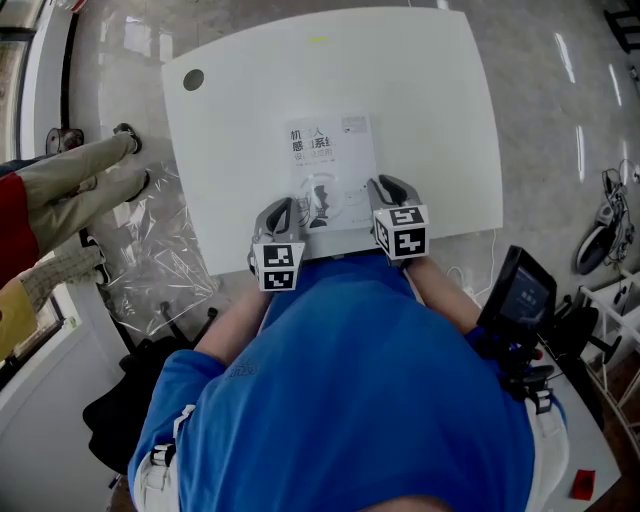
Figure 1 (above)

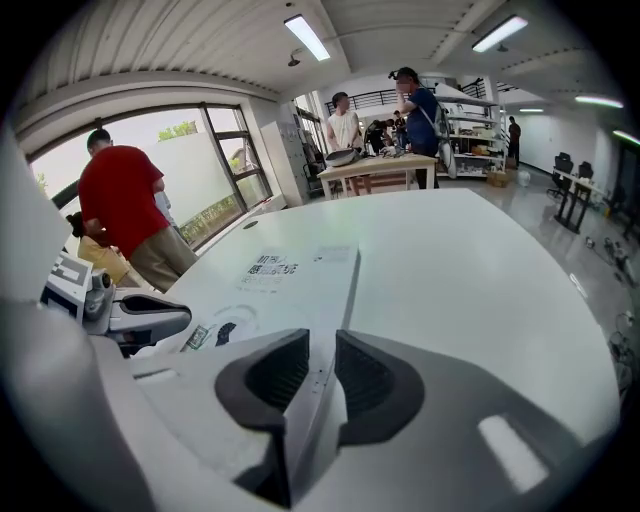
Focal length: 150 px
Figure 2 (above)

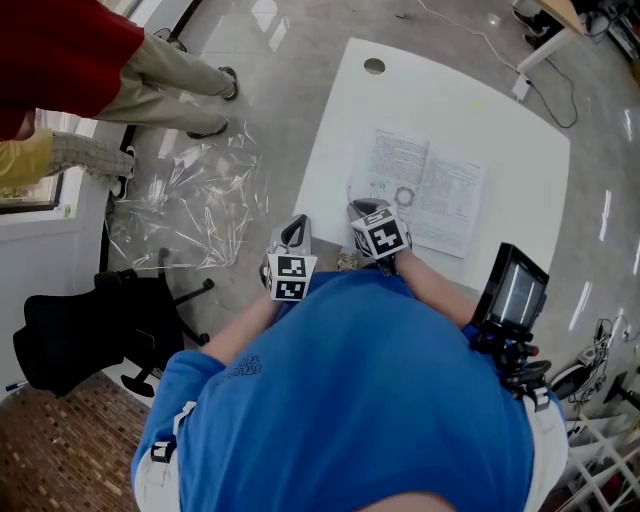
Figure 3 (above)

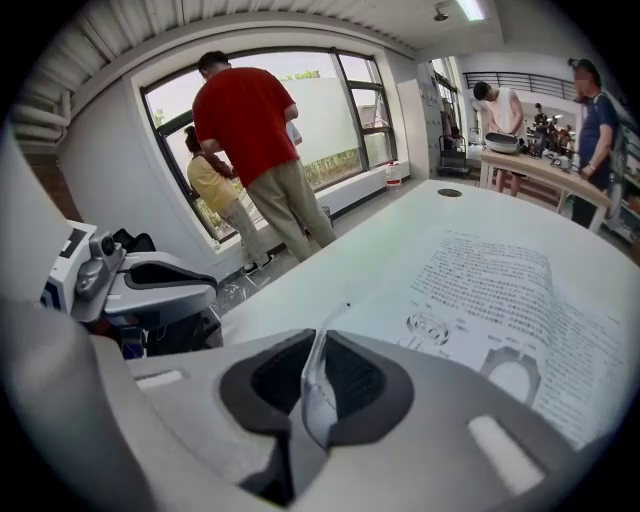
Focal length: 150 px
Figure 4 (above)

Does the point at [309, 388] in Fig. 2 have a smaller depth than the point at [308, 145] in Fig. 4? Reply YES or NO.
YES
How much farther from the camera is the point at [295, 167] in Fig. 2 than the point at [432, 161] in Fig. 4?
78.6 cm
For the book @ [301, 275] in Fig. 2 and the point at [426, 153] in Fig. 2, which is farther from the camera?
the point at [426, 153] in Fig. 2
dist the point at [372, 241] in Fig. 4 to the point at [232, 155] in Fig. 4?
approximately 88.6 cm
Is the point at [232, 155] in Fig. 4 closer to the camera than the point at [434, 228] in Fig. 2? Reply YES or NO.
NO
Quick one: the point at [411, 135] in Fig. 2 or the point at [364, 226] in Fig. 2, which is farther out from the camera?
the point at [411, 135] in Fig. 2
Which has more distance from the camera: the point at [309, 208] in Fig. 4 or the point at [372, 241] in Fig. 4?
the point at [309, 208] in Fig. 4
